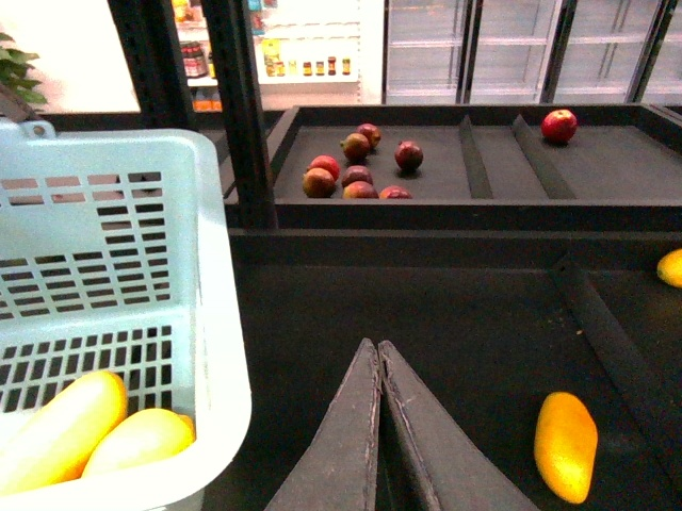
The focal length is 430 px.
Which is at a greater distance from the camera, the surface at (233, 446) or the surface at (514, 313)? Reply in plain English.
The surface at (514, 313) sits farther back.
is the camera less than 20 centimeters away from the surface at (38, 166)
no
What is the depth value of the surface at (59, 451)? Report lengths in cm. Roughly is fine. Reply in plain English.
Maybe 29 centimeters.
